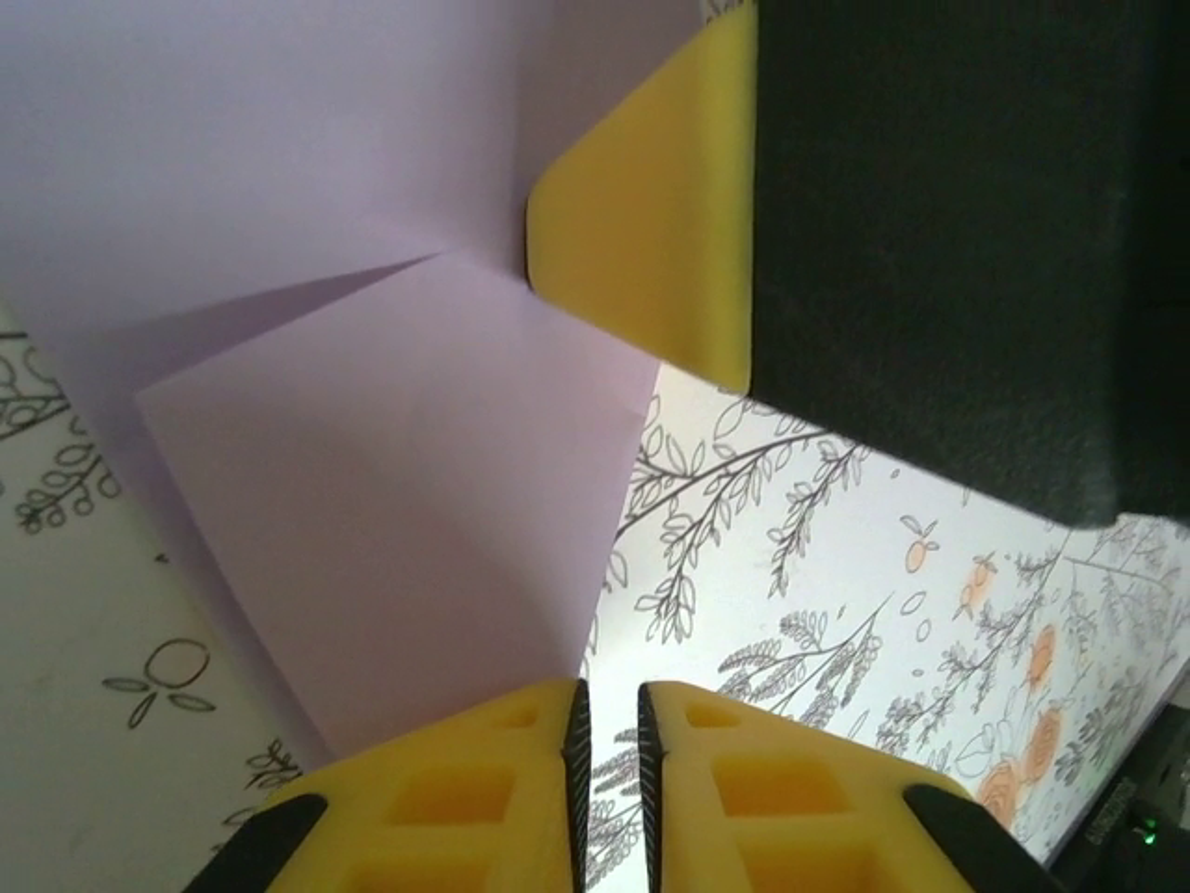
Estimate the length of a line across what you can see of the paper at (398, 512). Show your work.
Actual size ≈ 6.4 cm
Endpoints: (232, 589), (648, 399)
Size in pixels = sqrt((648 - 232)^2 + (589 - 399)^2) = 457 px
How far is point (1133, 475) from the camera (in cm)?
6.5
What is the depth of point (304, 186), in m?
0.080
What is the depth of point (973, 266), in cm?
6.2
